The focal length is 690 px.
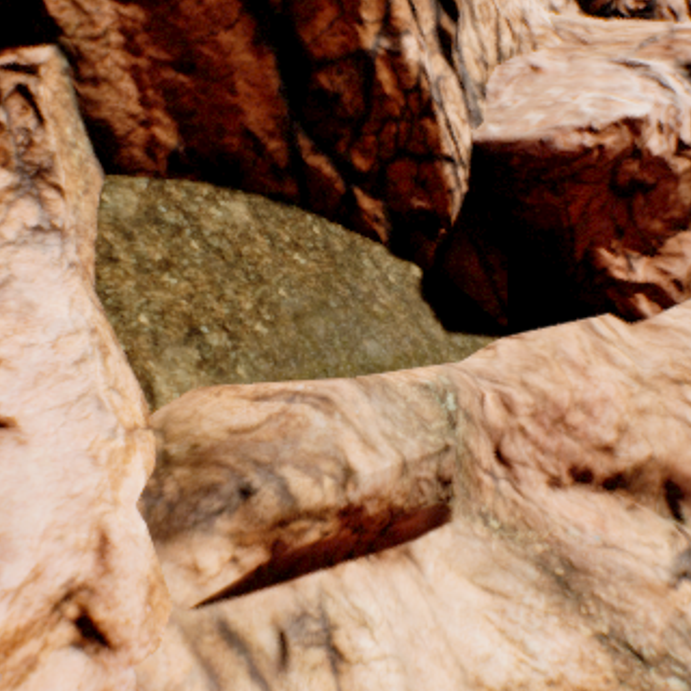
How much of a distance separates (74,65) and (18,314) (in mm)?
5862

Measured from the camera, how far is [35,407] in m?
10.6

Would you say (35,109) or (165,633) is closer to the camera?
(165,633)

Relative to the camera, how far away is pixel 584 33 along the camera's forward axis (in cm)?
2377

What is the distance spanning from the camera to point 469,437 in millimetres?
14867

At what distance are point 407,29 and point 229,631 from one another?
1370 cm

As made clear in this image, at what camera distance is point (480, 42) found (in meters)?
19.6

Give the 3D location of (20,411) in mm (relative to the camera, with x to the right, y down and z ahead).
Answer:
(-4781, 910, 10477)

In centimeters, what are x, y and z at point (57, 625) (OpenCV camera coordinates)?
(-343, 329, 871)

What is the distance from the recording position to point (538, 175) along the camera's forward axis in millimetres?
17198

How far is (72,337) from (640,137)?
14309 mm

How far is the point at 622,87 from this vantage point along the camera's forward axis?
1830cm

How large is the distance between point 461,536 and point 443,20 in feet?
42.4

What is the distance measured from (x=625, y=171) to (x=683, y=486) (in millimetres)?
7873

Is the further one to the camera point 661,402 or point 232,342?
point 661,402

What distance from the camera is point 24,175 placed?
12.8 metres

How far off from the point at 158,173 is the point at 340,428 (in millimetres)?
7587

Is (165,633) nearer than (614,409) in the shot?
Yes

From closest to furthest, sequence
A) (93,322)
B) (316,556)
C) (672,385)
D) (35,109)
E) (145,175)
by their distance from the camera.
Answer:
1. (316,556)
2. (93,322)
3. (35,109)
4. (145,175)
5. (672,385)

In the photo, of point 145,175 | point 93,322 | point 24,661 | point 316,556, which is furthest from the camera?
point 145,175

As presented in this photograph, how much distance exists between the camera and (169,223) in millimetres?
14971

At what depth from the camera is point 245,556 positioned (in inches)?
406

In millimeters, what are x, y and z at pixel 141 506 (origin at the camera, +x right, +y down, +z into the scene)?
(-2892, 2229, 10181)
